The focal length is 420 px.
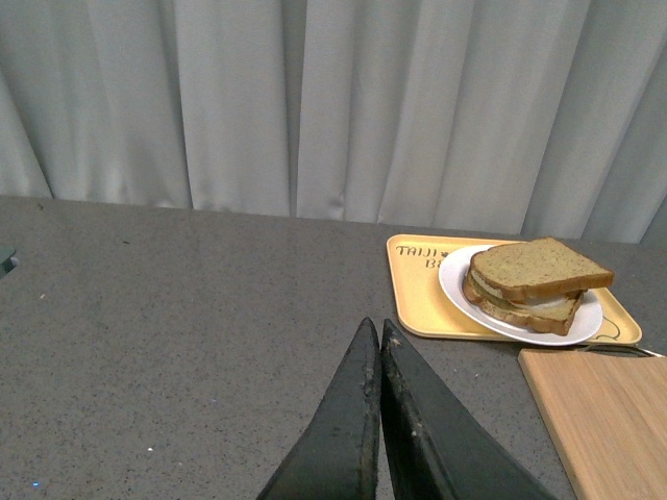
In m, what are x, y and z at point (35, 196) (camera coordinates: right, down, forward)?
(-0.540, -0.109, 0.750)

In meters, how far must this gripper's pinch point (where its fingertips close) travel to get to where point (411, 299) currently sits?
0.471

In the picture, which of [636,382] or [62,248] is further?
[62,248]

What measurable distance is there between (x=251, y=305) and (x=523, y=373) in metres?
0.332

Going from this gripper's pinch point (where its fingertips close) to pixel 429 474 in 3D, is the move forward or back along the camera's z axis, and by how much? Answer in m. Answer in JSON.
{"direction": "back", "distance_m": 0.040}

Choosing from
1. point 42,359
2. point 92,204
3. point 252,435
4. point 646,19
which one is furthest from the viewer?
point 92,204

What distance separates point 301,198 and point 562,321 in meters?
0.438

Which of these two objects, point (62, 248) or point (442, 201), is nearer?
point (62, 248)

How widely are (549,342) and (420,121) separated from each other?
1.178 ft

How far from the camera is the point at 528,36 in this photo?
56.0 cm

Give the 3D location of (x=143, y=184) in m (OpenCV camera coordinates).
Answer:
(-0.334, -0.126, 0.731)

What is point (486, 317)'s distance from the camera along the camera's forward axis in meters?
0.506

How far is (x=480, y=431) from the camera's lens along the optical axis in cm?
6.5

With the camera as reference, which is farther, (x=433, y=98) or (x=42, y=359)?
(x=433, y=98)

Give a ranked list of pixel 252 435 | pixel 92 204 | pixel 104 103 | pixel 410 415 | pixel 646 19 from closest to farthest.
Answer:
pixel 410 415, pixel 252 435, pixel 646 19, pixel 104 103, pixel 92 204

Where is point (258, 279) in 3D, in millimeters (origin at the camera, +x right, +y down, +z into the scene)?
(-103, 33, 581)

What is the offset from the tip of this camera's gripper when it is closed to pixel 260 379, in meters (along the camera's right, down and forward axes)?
(-0.086, 0.110, 0.332)

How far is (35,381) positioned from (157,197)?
1.344 ft

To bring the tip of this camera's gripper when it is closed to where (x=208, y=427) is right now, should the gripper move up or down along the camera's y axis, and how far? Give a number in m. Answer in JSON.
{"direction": "down", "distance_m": 0.140}

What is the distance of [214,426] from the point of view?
15.08 inches

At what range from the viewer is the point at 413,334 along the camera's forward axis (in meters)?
0.506

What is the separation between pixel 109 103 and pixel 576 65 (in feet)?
2.281

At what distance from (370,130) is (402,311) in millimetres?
295

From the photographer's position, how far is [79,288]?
54.4cm

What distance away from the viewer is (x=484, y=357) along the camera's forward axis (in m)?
0.481

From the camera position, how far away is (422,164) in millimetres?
669

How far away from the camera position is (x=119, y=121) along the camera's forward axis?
64.6 cm
